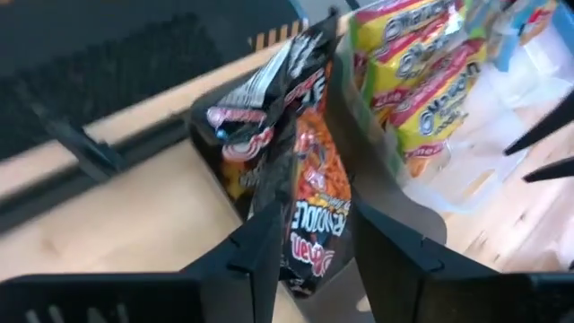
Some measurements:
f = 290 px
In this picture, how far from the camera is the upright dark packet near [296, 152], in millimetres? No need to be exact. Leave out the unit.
183
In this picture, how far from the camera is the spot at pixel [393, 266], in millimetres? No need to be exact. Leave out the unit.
71
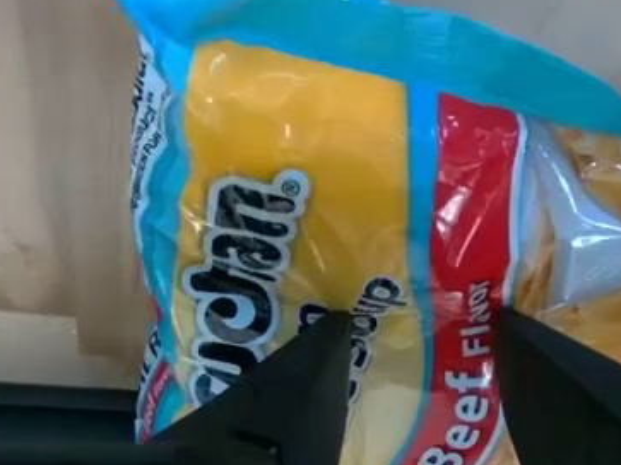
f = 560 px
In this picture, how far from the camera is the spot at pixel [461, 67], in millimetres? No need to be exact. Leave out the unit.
77
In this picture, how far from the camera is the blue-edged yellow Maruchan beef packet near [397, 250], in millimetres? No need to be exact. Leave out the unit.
88
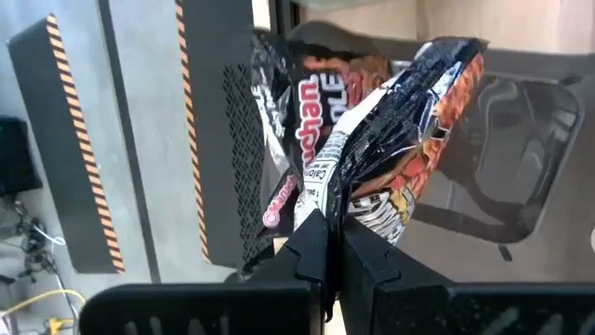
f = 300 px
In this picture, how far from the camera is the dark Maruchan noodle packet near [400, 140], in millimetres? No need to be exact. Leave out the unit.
111
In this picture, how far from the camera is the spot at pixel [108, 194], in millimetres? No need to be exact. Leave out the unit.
1672
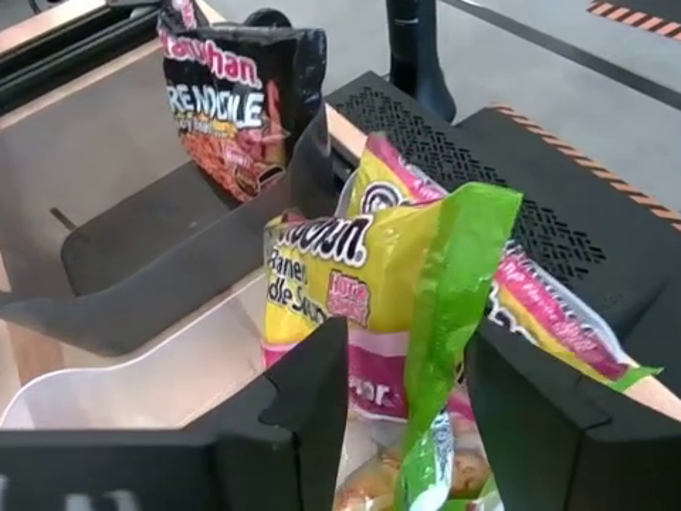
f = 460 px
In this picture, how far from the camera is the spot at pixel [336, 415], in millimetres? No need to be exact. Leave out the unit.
85
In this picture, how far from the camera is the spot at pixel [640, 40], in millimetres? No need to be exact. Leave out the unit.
1546
